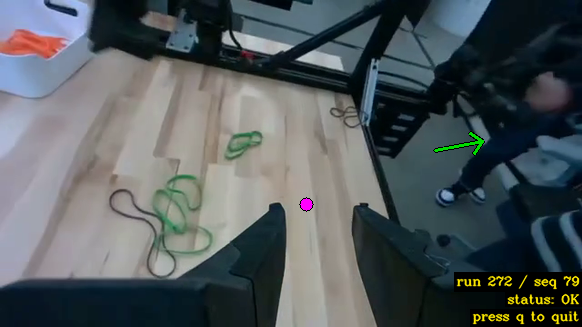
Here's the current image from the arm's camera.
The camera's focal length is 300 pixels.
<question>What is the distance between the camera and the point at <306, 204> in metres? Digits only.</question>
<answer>0.49</answer>
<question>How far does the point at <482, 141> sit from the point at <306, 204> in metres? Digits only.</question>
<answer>2.60</answer>
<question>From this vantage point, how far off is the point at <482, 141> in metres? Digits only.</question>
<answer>2.52</answer>
